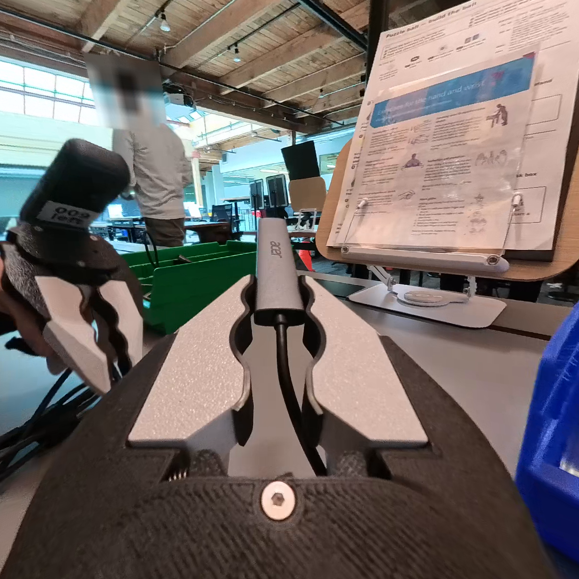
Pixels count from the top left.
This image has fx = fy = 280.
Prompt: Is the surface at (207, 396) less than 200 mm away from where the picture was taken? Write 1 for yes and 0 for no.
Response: 1

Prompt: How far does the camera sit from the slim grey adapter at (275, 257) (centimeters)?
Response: 15.1 cm.

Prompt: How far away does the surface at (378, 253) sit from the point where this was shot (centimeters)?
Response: 42.3 cm.

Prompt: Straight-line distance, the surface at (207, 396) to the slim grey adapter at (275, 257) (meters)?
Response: 0.093 m.

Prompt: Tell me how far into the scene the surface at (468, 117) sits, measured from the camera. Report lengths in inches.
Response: 16.7 in.

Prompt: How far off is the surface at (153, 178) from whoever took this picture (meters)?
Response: 1.817 m.

